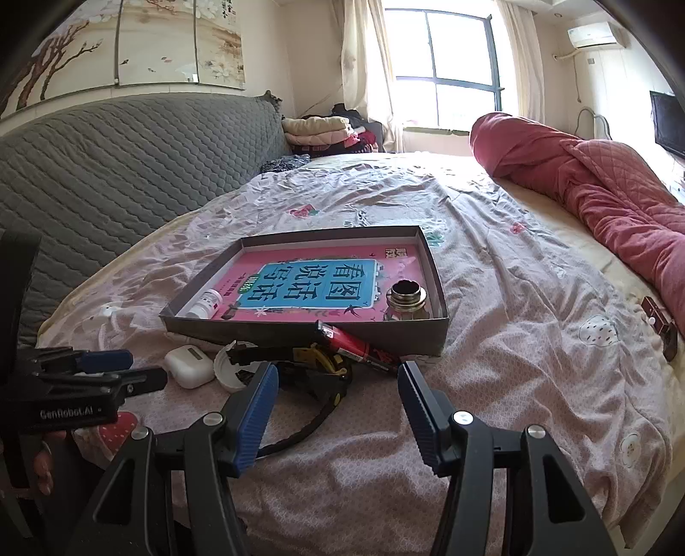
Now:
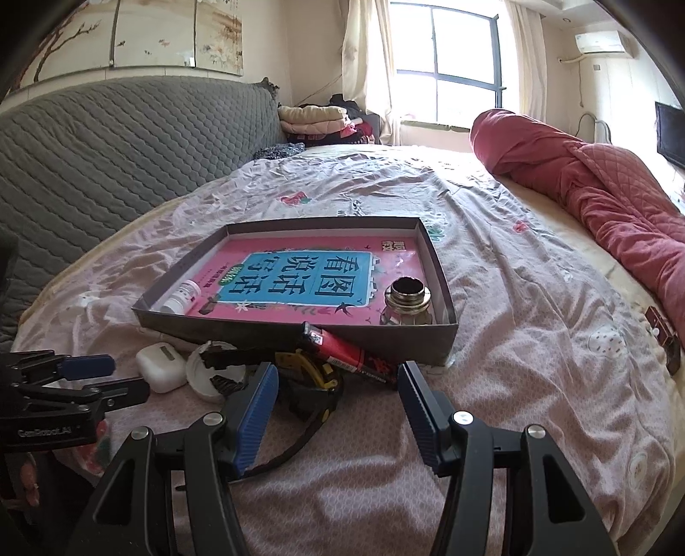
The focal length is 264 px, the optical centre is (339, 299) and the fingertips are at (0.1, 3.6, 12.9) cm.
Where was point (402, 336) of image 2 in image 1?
[402, 331]
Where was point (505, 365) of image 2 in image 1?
[494, 353]
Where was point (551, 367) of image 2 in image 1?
[539, 355]
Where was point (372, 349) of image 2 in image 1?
[376, 343]
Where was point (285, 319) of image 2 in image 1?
[300, 319]
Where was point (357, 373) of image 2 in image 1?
[363, 362]
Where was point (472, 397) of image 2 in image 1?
[463, 381]
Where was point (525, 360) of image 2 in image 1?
[514, 349]
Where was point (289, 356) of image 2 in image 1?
[305, 351]
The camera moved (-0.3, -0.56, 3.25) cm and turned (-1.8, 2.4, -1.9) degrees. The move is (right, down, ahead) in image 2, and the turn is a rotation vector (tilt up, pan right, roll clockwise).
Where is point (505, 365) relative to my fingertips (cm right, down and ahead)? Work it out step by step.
In image 1: (494, 353)
Lens distortion: too large to triangulate
Estimated depth: about 15.9 cm
Right of the camera: about 12.0 cm
Down from the camera: about 4.8 cm
Offset = (right, down, depth) - fingertips = (12.0, 4.8, 15.9) - (0.1, 3.6, 12.9) = (11.9, 1.2, 3.0) cm
Between the fingers? no
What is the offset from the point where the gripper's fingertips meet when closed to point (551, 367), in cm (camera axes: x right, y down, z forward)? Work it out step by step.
In image 1: (539, 355)
Lens distortion: too large to triangulate
Estimated depth: about 15.6 cm
Right of the camera: about 17.1 cm
Down from the camera: about 5.5 cm
Offset = (right, down, depth) - fingertips = (17.1, 5.5, 15.6) - (0.1, 3.6, 12.9) = (17.0, 1.9, 2.7) cm
Between the fingers? no
